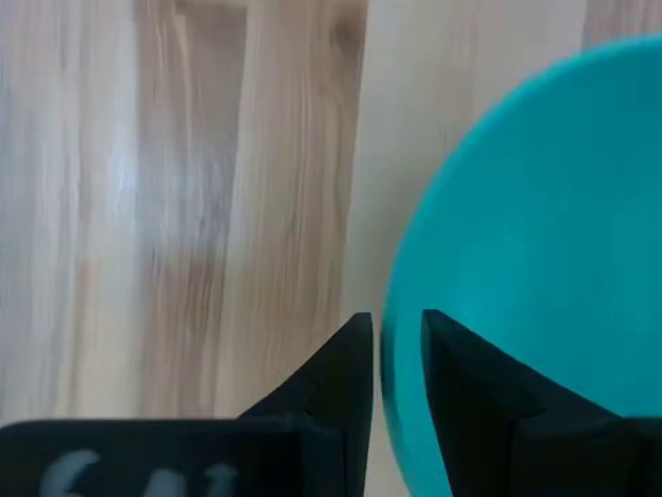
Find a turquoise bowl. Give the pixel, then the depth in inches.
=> <597, 262>, 5.3 in
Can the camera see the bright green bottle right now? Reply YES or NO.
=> NO
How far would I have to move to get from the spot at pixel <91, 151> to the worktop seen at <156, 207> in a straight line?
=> 1.2 in
